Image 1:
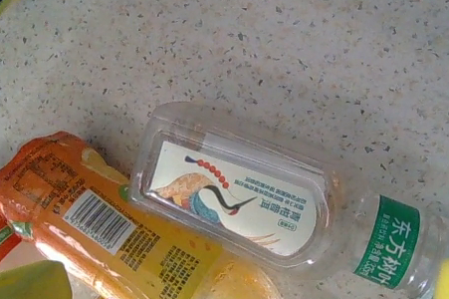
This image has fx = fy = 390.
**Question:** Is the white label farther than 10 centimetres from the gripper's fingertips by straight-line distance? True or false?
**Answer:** false

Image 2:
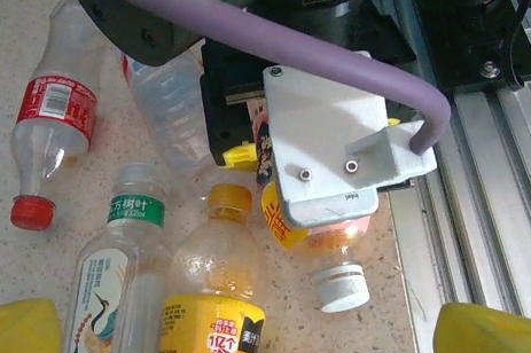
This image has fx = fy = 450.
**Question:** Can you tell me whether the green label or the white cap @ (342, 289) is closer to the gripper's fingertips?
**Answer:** white cap

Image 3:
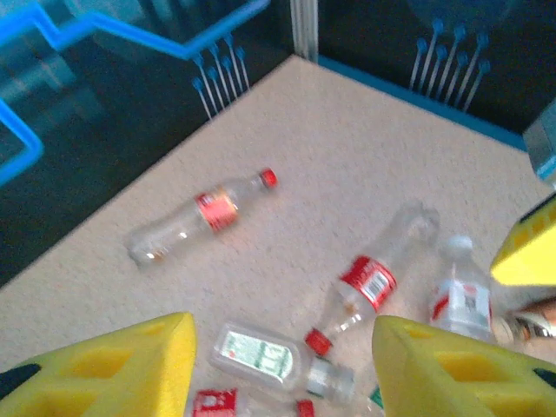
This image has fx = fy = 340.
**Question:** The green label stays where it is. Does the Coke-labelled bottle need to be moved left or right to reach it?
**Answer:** left

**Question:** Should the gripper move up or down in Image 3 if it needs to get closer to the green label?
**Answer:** down

